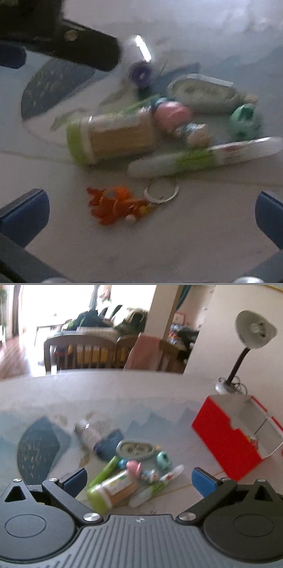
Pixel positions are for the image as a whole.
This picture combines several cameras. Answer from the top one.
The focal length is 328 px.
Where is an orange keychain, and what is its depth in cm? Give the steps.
Position in the image: (117, 206)
Edge pixels: (119, 186), (120, 221)
Size in the image = sqrt((120 - 119)**2 + (221 - 186)**2) = 35 px
Real size ~ 2.9 cm
Distance from the camera = focal length * real size / size in the image = 328 * 2.9 / 35 = 27.2 cm
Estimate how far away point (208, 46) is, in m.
0.427
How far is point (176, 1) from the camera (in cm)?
54.5
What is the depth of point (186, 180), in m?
0.279
